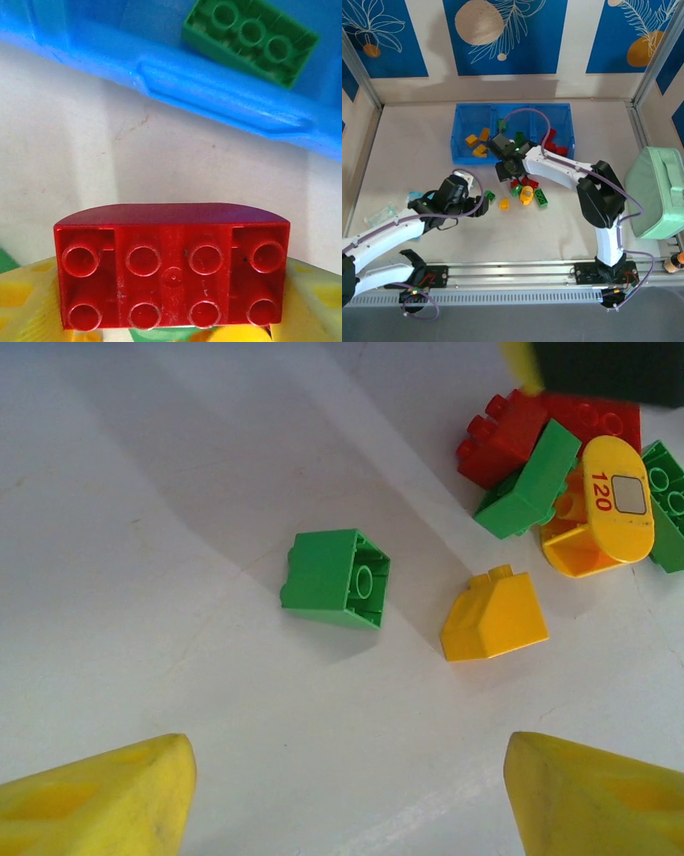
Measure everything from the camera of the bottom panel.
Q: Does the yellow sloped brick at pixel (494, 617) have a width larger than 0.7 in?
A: yep
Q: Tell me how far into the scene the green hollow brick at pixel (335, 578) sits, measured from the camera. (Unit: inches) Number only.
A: 6.1
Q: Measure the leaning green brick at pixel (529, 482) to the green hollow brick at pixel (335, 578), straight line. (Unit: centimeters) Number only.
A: 9.9
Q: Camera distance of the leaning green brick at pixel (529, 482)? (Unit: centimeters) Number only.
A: 18.3
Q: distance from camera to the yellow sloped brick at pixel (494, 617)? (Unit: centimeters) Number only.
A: 16.5
